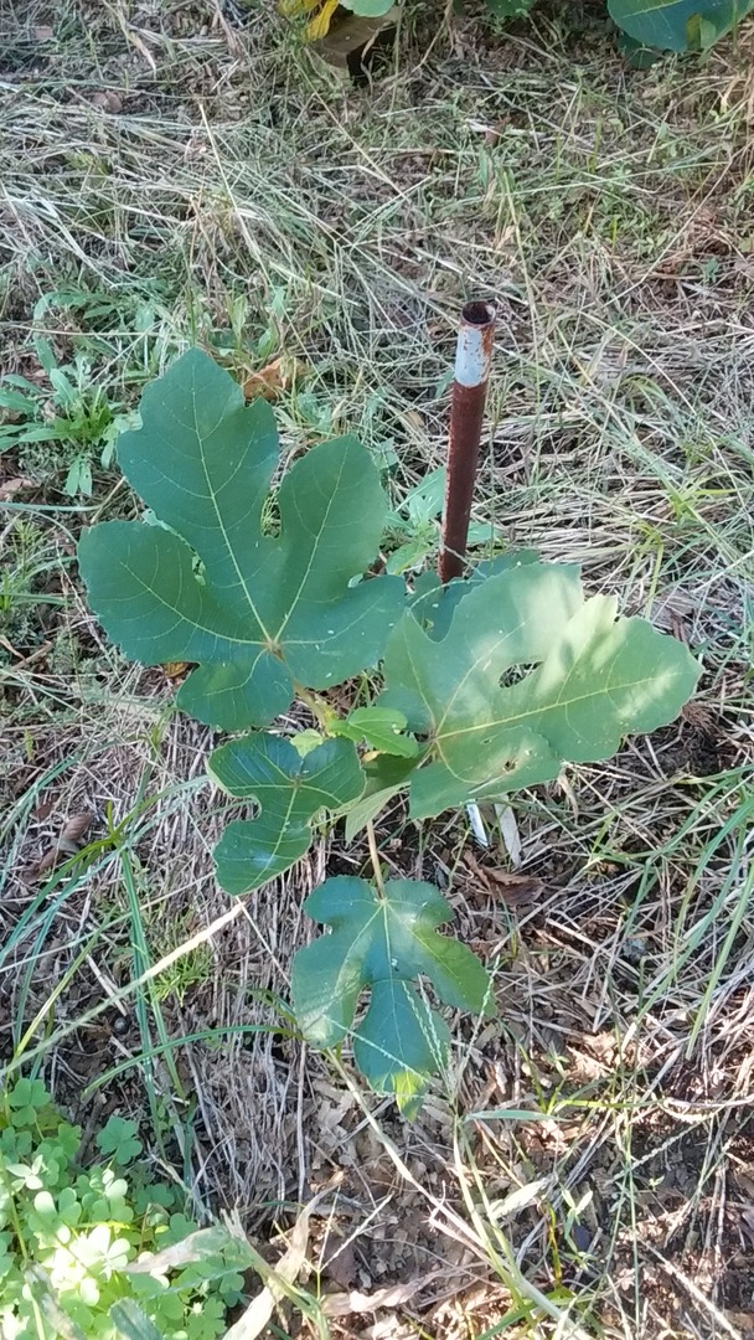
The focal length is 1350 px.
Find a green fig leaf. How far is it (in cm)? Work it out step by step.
Location: (235, 553)
Endpoints: (165, 374), (290, 699)
Span in pixels = sqrt((290 - 165)^2 + (699 - 374)^2) = 348 px
True span ≈ 25.2 cm
Depth = focal length * true span / span in pixels = 1350 * 25.2 / 348 = 97.8 cm
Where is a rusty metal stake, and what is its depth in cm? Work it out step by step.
Location: (465, 432)
Endpoints: (449, 580), (481, 303)
Span in pixels = sqrt((481 - 449)^2 + (580 - 303)^2) = 279 px
True span ≈ 19.6 cm
Depth = focal length * true span / span in pixels = 1350 * 19.6 / 279 = 94.8 cm
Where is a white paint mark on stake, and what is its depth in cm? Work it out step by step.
Location: (473, 354)
Endpoints: (468, 385), (487, 304)
Span in pixels = sqrt((487 - 468)^2 + (385 - 304)^2) = 83 px
True span ≈ 5.5 cm
Depth = focal length * true span / span in pixels = 1350 * 5.5 / 83 = 89.5 cm
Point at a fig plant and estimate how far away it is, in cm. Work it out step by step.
Location: (325, 629)
Endpoints: (176, 366), (491, 1009)
Span in pixels = sqrt((491 - 176)^2 + (1009 - 366)^2) = 716 px
True span ≈ 50.6 cm
Depth = focal length * true span / span in pixels = 1350 * 50.6 / 716 = 95.4 cm
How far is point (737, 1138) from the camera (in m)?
1.059
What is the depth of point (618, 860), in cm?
115.5
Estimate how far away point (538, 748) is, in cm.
89.0
